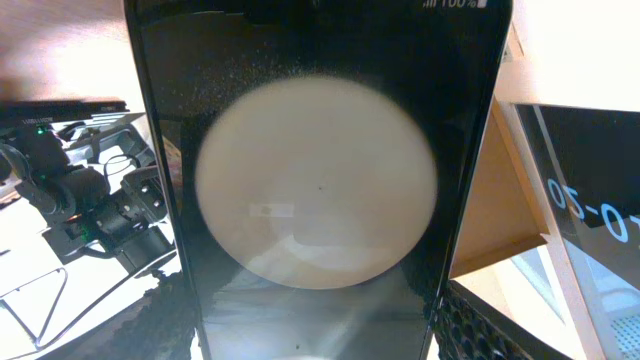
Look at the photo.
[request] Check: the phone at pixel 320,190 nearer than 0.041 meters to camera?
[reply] no
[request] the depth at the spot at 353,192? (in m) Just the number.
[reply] 0.076
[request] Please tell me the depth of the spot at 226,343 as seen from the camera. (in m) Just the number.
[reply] 0.098
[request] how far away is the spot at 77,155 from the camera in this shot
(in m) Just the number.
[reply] 0.520
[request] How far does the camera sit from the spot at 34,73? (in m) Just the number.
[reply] 0.375
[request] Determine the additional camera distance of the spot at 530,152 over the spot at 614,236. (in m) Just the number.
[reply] 0.186
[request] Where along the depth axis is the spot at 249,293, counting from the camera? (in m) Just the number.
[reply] 0.088
